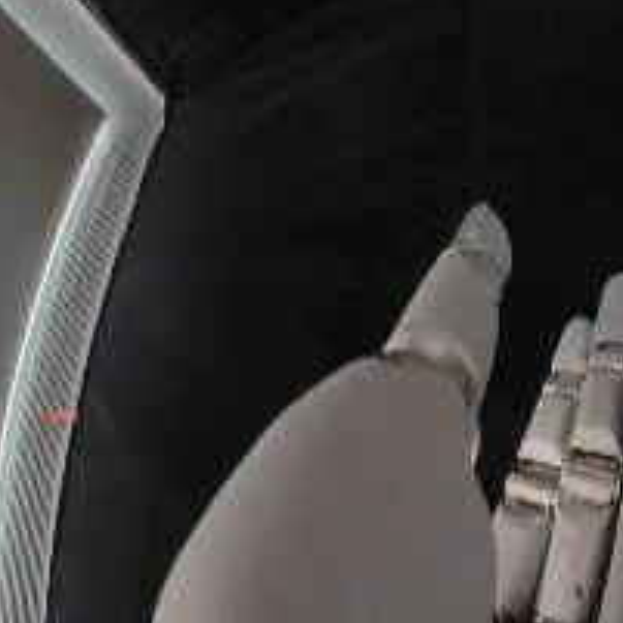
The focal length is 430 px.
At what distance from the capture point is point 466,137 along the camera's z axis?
767 mm

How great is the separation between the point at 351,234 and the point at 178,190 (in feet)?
2.525

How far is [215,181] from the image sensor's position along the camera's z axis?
1.244 metres

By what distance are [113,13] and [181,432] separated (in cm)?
140.0

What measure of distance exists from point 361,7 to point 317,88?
325mm

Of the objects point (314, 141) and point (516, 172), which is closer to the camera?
point (516, 172)

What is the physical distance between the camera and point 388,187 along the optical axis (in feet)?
2.719

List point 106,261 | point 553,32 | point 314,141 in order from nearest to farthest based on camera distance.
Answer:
point 553,32 < point 314,141 < point 106,261

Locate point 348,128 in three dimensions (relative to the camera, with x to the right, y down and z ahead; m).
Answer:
(0.076, -0.352, 0.995)

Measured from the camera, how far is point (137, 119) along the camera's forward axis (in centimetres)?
162.9

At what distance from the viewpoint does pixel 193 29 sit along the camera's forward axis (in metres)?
1.619

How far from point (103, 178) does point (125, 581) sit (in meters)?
1.108

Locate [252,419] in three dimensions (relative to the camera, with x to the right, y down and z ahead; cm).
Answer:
(-11.2, 15.6, 78.0)

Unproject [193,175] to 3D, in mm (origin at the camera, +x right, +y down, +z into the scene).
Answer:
(-387, -348, 1352)

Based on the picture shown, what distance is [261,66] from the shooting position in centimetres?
144.9

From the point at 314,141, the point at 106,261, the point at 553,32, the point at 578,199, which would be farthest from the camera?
the point at 106,261

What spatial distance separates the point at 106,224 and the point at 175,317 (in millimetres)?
600

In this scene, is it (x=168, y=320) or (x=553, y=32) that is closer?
(x=553, y=32)

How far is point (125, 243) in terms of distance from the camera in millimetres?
1450

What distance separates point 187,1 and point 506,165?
4.631 feet

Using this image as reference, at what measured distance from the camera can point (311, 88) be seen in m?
1.180

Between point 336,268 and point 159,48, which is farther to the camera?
point 159,48

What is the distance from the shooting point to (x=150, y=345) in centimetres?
108.1
